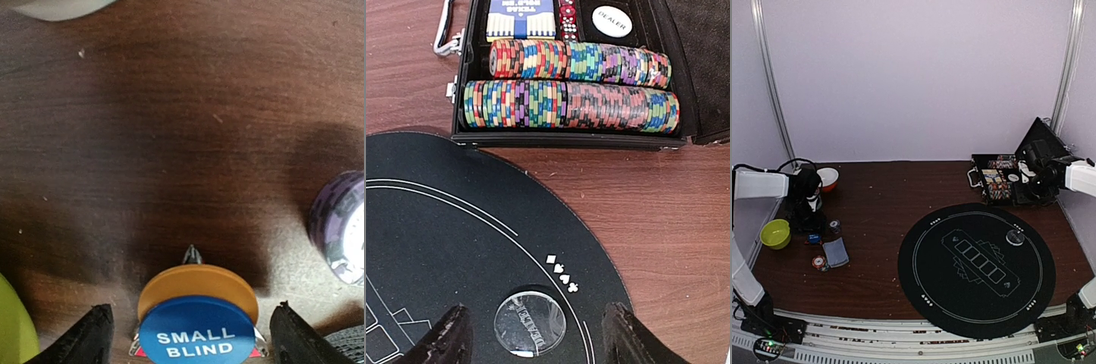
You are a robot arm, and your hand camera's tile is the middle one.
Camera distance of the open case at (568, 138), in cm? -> approx. 19.8 centimeters
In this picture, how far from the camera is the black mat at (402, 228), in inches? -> approx. 8.0 inches
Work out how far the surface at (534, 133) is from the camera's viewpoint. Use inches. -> approx. 7.7 inches
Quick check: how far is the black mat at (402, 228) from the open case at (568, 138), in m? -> approx. 0.165 meters
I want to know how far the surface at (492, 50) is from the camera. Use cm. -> approx. 20.5 centimeters
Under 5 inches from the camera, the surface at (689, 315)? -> no
